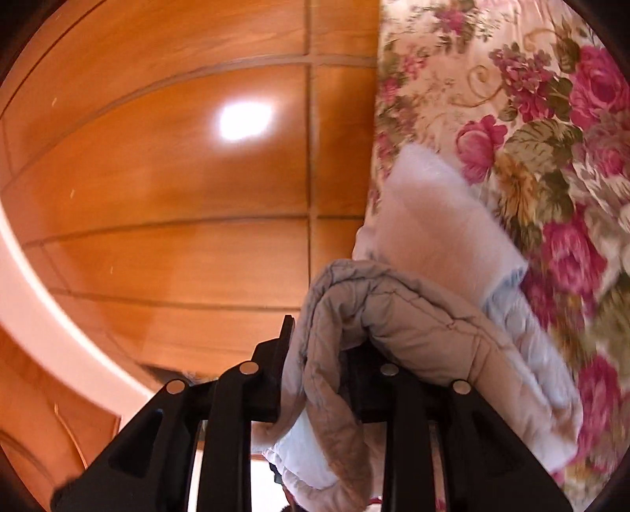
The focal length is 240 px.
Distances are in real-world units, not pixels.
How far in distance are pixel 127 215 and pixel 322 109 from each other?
61.0 cm

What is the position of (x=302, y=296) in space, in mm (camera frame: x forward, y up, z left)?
(840, -114, 37)

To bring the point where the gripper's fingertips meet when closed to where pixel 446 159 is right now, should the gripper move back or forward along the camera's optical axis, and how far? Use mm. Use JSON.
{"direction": "forward", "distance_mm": 79}

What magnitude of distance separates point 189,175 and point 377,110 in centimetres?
44.6

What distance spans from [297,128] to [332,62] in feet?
0.545

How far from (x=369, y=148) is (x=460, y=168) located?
35.0 cm

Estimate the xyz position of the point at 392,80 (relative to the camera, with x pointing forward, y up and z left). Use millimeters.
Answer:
(283, 285, -122)

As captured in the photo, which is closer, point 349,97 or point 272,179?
point 349,97

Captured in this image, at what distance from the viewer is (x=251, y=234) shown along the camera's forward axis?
25.41 inches

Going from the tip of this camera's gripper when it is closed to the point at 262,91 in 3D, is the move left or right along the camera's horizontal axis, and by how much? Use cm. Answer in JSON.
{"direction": "left", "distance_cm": 10.6}

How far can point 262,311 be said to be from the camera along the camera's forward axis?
888 mm

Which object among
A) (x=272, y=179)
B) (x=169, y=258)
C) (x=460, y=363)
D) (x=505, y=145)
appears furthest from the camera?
(x=169, y=258)

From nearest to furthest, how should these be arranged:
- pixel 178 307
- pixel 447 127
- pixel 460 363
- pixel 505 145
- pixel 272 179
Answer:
pixel 460 363 < pixel 505 145 < pixel 447 127 < pixel 272 179 < pixel 178 307

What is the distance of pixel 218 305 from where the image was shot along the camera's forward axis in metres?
0.850

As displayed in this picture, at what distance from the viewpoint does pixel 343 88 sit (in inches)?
15.68

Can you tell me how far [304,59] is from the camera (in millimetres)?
351

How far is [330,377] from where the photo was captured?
3.03 inches

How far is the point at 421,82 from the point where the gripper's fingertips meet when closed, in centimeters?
30.7

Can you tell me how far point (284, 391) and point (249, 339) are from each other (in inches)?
40.55

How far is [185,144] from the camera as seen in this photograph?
0.449m

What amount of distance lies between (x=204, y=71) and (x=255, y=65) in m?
0.107

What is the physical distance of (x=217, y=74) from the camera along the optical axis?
0.350 meters

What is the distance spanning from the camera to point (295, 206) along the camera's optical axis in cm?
59.5

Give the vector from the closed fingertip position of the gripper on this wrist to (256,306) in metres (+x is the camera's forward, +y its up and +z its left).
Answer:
(0.735, -0.121, 0.209)

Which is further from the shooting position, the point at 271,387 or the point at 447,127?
the point at 447,127

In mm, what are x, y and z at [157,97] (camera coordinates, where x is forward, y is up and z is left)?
(354, 366, 344)

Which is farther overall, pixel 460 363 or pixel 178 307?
pixel 178 307
